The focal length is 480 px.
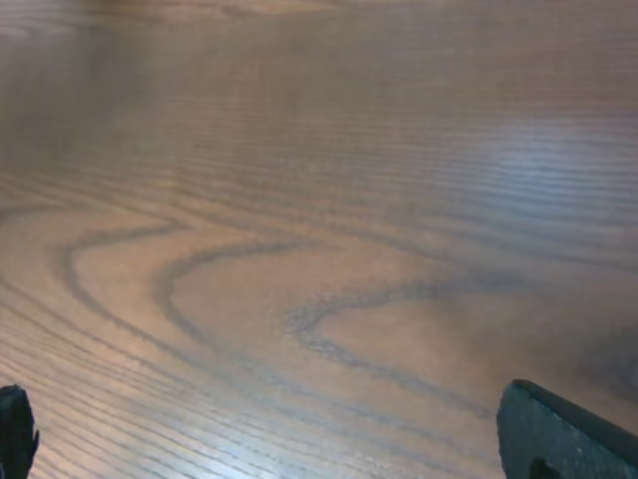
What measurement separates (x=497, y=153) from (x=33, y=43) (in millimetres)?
451

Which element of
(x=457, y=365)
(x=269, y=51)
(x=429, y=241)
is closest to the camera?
(x=457, y=365)

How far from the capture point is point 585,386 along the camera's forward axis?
0.706 feet

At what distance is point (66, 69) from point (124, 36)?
65mm

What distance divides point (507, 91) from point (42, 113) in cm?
37.3

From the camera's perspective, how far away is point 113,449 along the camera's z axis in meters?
0.26

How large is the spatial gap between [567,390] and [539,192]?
94 millimetres

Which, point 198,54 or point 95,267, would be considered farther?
point 198,54

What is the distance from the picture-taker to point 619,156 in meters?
0.25

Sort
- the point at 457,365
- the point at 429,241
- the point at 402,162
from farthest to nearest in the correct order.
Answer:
the point at 402,162
the point at 429,241
the point at 457,365

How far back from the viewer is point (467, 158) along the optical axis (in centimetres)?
27.0

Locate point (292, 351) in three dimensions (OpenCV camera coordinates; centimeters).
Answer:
(-1.5, 5.9, 25.5)

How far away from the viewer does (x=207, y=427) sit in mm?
251

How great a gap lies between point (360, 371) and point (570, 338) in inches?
3.65

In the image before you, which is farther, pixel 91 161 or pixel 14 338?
pixel 91 161

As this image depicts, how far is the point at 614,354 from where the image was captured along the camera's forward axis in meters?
0.22

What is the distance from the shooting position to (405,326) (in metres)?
0.24

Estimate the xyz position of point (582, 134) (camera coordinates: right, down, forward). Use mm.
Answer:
(129, -52, 258)

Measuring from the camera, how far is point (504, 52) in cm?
28.9

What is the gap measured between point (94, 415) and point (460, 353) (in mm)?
210

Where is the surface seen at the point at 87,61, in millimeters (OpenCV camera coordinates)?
(-210, -161, 413)

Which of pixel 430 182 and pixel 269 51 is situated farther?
pixel 269 51

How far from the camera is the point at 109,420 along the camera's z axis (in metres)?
0.27
